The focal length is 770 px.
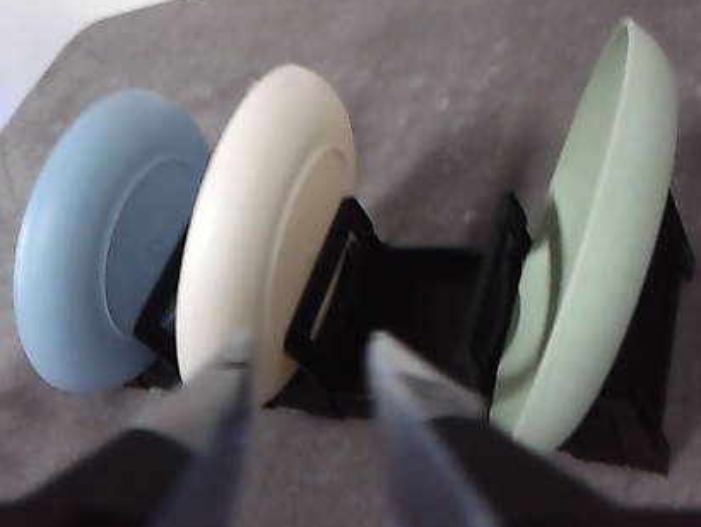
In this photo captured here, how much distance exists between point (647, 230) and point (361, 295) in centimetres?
25.2

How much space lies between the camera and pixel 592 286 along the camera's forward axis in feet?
0.838

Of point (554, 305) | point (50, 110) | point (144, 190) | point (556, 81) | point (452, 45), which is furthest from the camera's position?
point (50, 110)

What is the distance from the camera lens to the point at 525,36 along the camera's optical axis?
59.2cm

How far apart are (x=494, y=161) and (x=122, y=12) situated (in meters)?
0.706

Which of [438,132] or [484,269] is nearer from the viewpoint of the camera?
[484,269]

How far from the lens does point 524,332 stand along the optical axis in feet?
1.417

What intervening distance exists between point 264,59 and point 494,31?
254 millimetres

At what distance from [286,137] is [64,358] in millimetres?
210

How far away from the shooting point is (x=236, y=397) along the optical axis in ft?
0.368

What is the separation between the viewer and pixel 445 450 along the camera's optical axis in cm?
9.4

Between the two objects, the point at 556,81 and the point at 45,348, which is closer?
the point at 45,348

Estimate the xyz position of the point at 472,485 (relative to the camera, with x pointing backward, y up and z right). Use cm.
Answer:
(-8.7, -2.4, 1.3)

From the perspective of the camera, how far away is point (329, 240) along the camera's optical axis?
0.454 meters

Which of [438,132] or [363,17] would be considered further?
[363,17]

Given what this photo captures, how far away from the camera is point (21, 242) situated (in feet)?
1.441

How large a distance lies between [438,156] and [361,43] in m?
0.190

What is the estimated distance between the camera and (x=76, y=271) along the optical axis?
449mm

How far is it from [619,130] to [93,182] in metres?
0.310

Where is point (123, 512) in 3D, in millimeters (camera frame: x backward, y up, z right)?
(-71, -23, -21)

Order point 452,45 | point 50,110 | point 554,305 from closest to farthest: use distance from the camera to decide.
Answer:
point 554,305 < point 452,45 < point 50,110

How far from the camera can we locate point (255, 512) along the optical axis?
46.1 cm

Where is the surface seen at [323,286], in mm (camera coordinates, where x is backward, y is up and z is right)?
(-448, -13, -15)
